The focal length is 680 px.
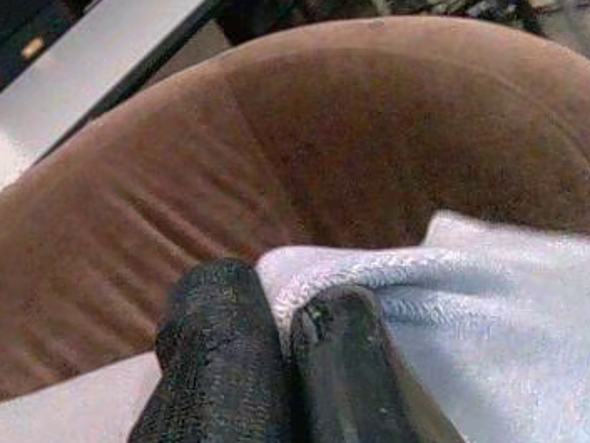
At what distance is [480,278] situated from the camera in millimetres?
111

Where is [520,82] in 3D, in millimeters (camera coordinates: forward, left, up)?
(604, -188, 116)

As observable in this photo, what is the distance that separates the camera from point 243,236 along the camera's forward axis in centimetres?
69.7

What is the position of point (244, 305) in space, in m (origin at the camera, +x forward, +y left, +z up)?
(0.081, 0.006, -0.010)

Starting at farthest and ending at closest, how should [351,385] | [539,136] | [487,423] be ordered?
[539,136], [487,423], [351,385]

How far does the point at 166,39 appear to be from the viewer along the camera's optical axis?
86.4cm

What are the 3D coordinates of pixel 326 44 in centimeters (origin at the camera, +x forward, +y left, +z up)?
(68.3, -2.9, 17.3)

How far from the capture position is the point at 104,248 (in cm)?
67.1

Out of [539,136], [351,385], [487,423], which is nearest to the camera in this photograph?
[351,385]

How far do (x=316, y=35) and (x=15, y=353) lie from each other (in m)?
0.429

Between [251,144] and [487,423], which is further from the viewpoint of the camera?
[251,144]

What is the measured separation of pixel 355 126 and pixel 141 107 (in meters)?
0.233

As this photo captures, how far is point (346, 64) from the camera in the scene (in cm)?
66.0

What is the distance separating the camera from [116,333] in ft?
2.140

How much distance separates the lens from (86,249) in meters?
0.667

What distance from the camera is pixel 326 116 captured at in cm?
66.7

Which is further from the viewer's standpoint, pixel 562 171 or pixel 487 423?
pixel 562 171

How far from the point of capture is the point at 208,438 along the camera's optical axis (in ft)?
0.196

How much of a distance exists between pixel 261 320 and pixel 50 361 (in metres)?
0.605

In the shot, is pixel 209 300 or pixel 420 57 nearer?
pixel 209 300

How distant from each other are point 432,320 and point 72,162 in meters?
0.656

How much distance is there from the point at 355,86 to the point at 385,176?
89 mm

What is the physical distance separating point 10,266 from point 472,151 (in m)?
0.448
